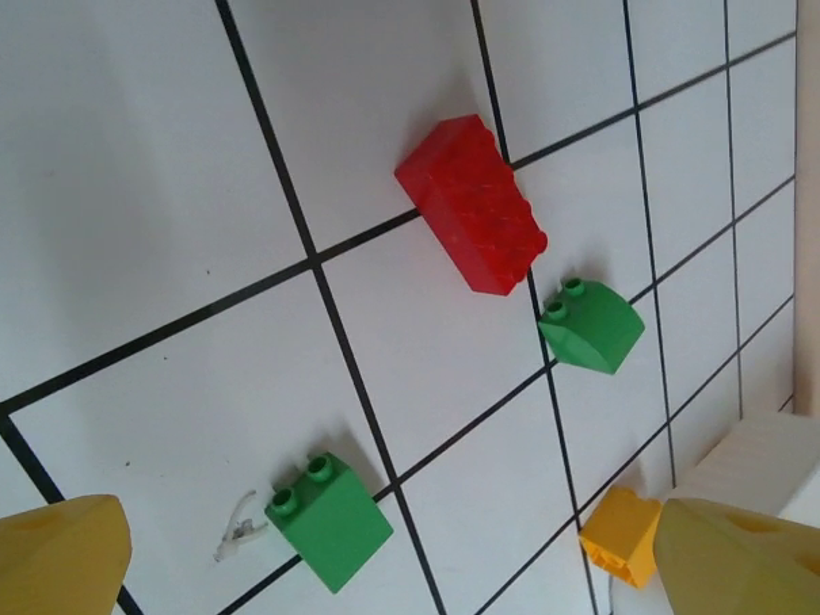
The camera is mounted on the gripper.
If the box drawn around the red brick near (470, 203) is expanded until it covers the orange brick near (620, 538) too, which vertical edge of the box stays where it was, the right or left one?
left

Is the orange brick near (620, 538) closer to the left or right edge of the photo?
right

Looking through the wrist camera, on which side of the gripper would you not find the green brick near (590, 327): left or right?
left

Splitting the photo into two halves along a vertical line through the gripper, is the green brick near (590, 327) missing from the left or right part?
left

